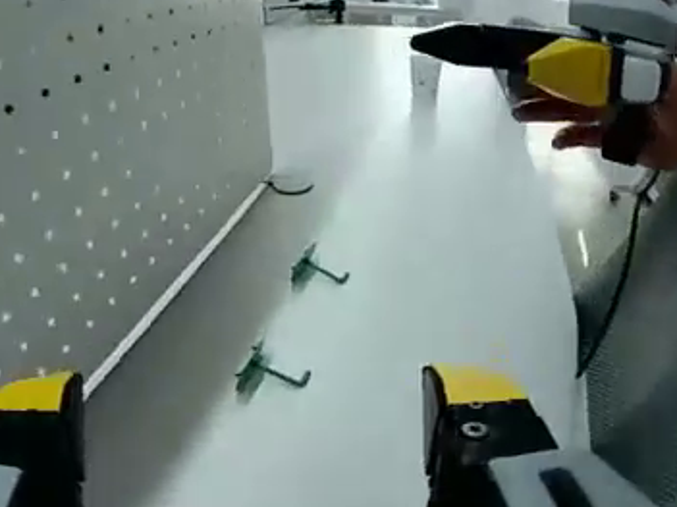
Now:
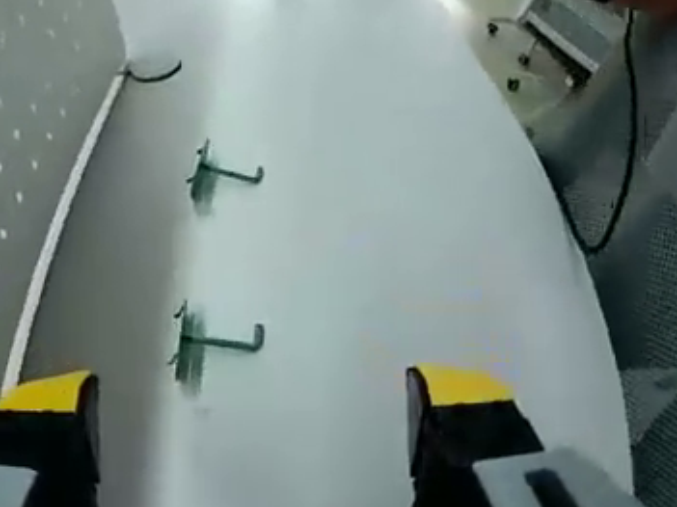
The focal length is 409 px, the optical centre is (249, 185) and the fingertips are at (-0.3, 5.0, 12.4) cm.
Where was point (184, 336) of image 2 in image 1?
[253, 362]
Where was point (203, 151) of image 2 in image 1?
[309, 251]
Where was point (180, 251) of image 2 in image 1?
[269, 315]
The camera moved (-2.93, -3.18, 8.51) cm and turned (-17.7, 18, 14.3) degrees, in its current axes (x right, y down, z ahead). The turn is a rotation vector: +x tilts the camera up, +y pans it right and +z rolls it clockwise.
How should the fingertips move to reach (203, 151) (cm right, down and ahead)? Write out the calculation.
Match in image 1: (309, 251)
Lens distortion: small
With the camera's turn undone = (309, 251) rotated by (17.7, -18, -14.3) degrees = (178, 123)
Shift in y = 123 - 151 = -28 px
Pixels from centre = 123 - 185 = -62 px
Depth = (focal length * move down - pixels from centre * move ahead) / shift = (409 * (-3.18) - (-62) * 8.51) / (-28) = (-1300.62 - (-527.62)) / (-28) = -773 / (-28) = 27.6 cm
Right of the camera = (x - centre x) * depth / focal length = (203 - 249) * 27.6 / 409 = -3.1 cm
Down from the camera = (y - centre y) * depth / focal length = (151 - 185) * 27.6 / 409 = -2.3 cm
Offset = (right, down, depth) - fingertips = (-3.1, -2.3, 27.6) - (-0.3, 5.0, 12.4) = (-2.8, -7.3, 15.2) cm
If I closed now, would that point be between the fingertips? no
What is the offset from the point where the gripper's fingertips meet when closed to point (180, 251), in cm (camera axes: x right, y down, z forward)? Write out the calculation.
Match in image 1: (269, 315)
Lens distortion: small
With the camera's turn undone = (269, 315) rotated by (17.7, -18, -14.3) degrees = (156, 194)
Shift in y = 194 - 251 = -57 px
Pixels from centre = 194 - 185 = 9 px
Depth = (focal length * move down - pixels from centre * move ahead) / shift = (409 * (-3.18) - 9 * 8.51) / (-57) = (-1300.62 - 76.59) / (-57) = -1377.21 / (-57) = 24.2 cm
Right of the camera: about -4.2 cm
Down from the camera: about 4.0 cm
Offset = (right, down, depth) - fingertips = (-4.2, 4.0, 24.2) - (-0.3, 5.0, 12.4) = (-3.9, -1.0, 11.8) cm
If I closed now, would that point be between the fingertips? no
